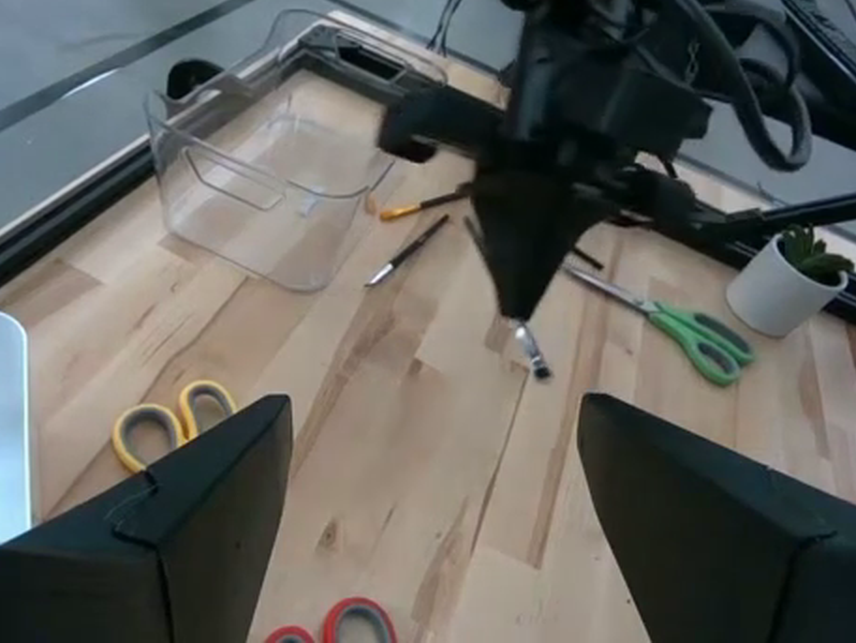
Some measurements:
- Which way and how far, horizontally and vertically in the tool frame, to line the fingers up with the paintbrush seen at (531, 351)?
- right: 4.2 inches, down: 5.7 inches
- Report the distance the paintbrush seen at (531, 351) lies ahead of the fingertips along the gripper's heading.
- 14.1 inches
